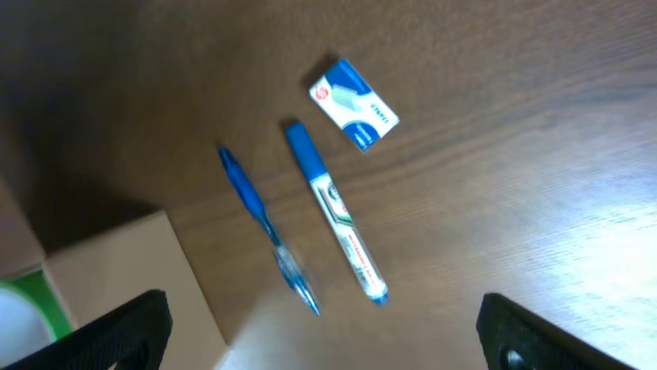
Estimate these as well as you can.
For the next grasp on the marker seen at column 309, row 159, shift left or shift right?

left

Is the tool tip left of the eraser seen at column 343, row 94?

yes

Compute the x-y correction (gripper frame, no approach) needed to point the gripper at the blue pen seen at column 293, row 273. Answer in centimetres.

2.5 centimetres to the left, 9.6 centimetres down

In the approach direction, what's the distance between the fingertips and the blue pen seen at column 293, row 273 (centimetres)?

13.0 centimetres

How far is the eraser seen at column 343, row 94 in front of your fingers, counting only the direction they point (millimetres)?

141 millimetres

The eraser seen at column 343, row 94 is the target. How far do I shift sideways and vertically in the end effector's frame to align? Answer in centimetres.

1.0 centimetres to the right, 3.6 centimetres up

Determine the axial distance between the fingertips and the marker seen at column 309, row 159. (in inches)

5.5 inches

